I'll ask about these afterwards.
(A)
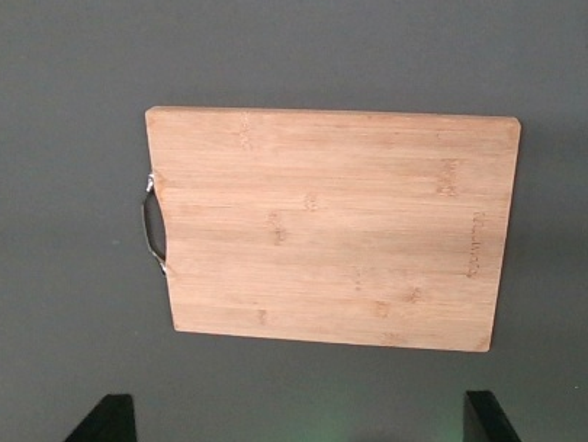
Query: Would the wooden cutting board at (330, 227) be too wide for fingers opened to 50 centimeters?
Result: no
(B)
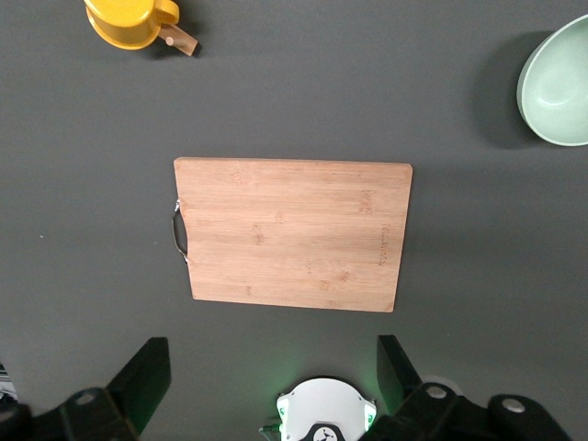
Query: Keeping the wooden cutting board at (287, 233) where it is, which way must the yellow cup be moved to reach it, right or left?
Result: right
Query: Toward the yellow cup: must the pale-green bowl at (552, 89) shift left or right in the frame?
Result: left
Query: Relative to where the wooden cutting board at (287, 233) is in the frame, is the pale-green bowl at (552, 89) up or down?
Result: up
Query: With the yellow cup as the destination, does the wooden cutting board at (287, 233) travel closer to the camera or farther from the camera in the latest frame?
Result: closer
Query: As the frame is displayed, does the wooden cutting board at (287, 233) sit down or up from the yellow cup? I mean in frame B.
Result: down
